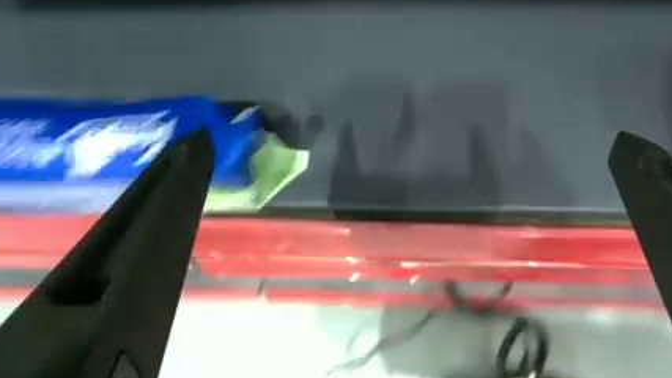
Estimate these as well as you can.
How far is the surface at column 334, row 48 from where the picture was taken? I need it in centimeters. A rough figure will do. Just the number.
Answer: 32
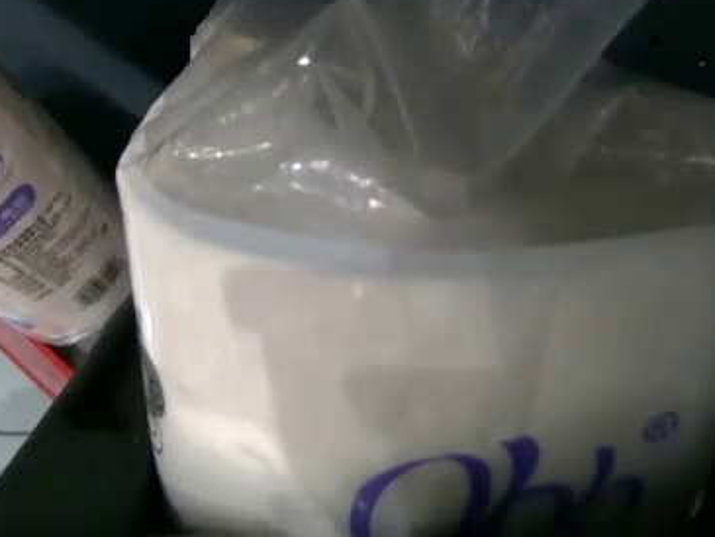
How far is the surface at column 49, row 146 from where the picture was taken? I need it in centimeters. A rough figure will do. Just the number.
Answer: 22
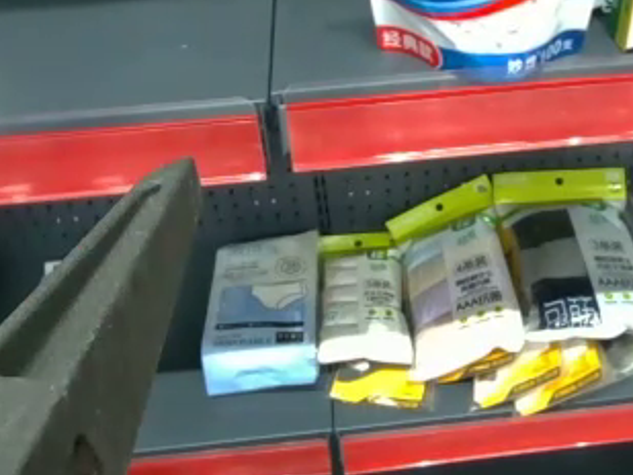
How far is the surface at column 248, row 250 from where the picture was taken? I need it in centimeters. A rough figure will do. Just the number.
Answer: 80
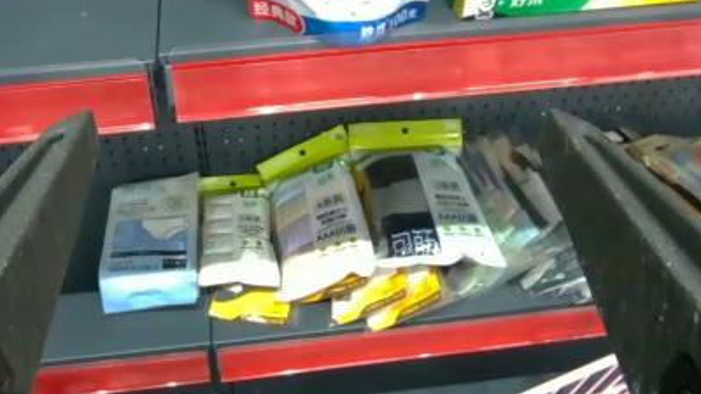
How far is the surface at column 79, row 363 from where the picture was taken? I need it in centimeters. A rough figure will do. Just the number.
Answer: 65
